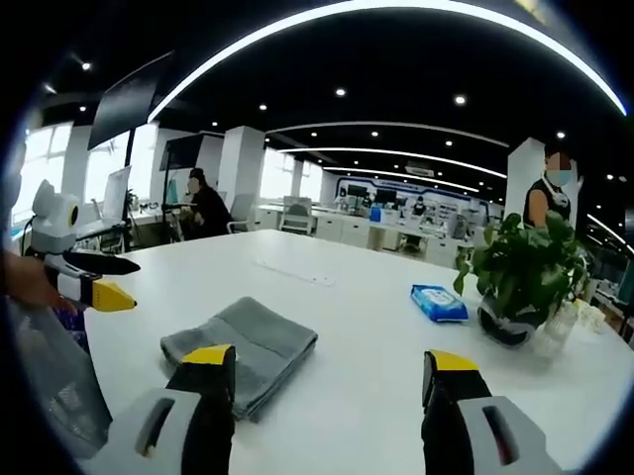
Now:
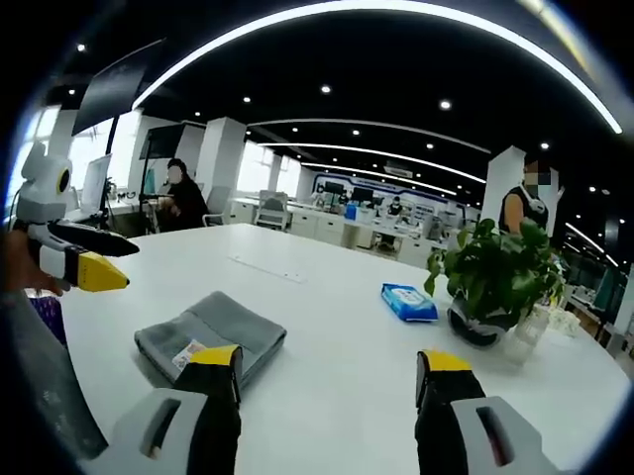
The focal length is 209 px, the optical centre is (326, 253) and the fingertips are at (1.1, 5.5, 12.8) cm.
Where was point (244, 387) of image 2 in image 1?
[274, 391]
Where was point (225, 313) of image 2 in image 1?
[254, 318]
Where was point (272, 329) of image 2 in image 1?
[303, 333]
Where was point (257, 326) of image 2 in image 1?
[286, 330]
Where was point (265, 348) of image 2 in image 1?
[297, 352]
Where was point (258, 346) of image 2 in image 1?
[288, 351]
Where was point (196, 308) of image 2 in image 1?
[225, 313]
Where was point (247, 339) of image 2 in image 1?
[276, 344]
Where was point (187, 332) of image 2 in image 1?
[215, 337]
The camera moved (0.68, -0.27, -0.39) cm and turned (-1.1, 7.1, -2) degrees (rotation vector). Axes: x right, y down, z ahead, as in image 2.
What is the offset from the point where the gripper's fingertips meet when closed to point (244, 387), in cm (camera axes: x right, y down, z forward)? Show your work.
Match in image 1: (274, 391)
Lens distortion: too large to triangulate
Estimated depth ≈ 20.7 cm
Right of the camera ≈ -10.2 cm
Down from the camera ≈ 16.8 cm
Offset = (right, down, depth) - fingertips = (-10.2, 16.8, 20.7) - (1.1, 5.5, 12.8) = (-11.3, 11.3, 7.9) cm
Between the fingers? no
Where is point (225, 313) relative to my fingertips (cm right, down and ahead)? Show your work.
Match in image 1: (254, 318)
Lens distortion: too large to triangulate
Estimated depth ≈ 28.6 cm
Right of the camera ≈ -15.6 cm
Down from the camera ≈ 9.2 cm
Offset = (right, down, depth) - fingertips = (-15.6, 9.2, 28.6) - (1.1, 5.5, 12.8) = (-16.7, 3.7, 15.8) cm
Between the fingers? no
